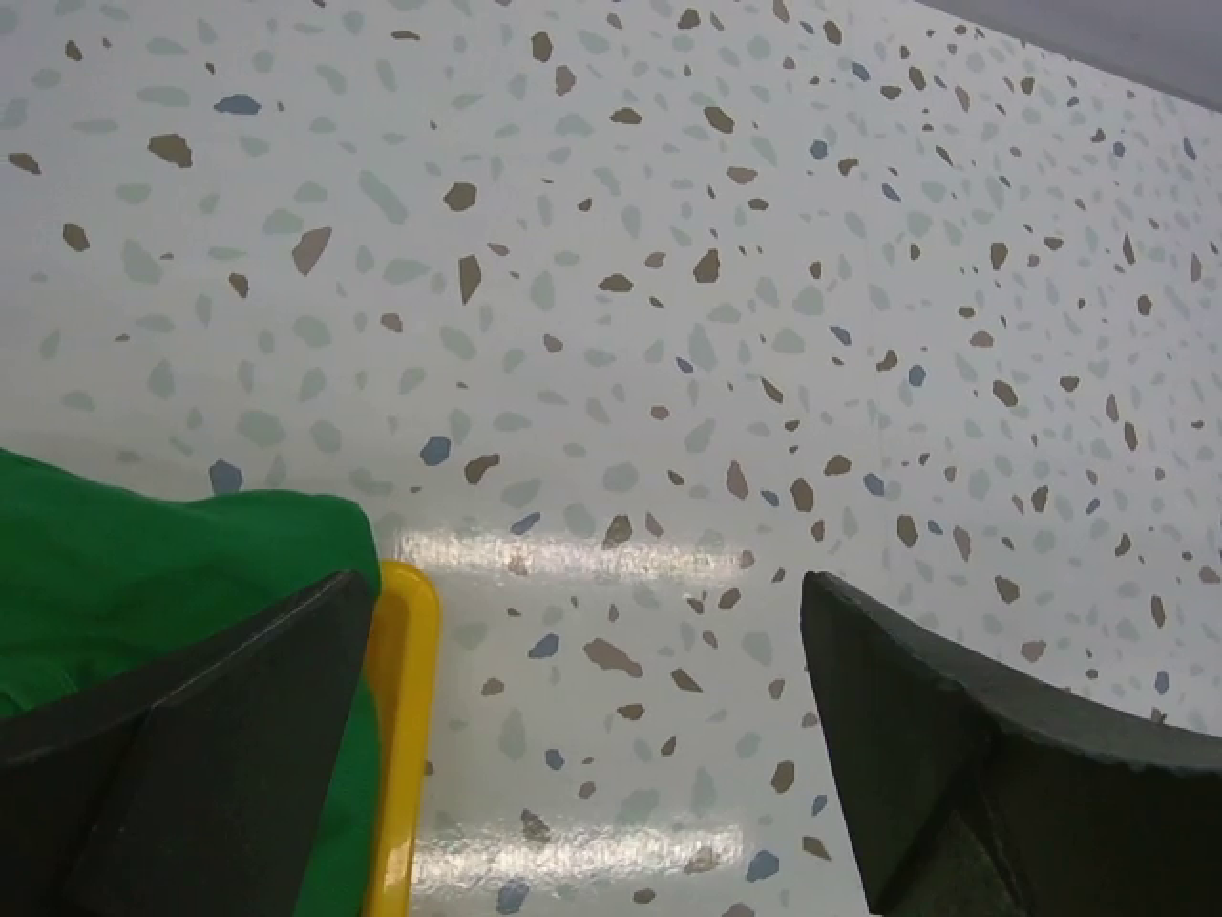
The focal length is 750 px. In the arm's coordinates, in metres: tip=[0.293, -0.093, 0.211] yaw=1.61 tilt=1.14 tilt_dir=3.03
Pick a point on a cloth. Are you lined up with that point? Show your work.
Cloth: pixel (117, 577)
Going straight down, the gripper lands at: (456, 633)
Offset right in the picture ≈ -0.115 m
Offset up in the picture ≈ 0.012 m
Picture right, in the arm's axes = (cos(yaw), sin(yaw)) = (cos(1.61), sin(1.61)) = (-0.039, 0.999)
Picture up, in the arm's axes = (-sin(yaw), cos(yaw)) = (-0.999, -0.039)
Move = offset right * picture right + offset up * picture up = -0.115 * (-0.039, 0.999) + 0.012 * (-0.999, -0.039) = (-0.008, -0.115) m
Goal = tip + move = (0.293, -0.093) + (-0.008, -0.115) = (0.285, -0.208) m
Length of the move = sqrt((-0.008)^2 + (-0.115)^2) = 0.115 m
Lined up (within 0.02 m)? 0.115 >= 0.02, so no
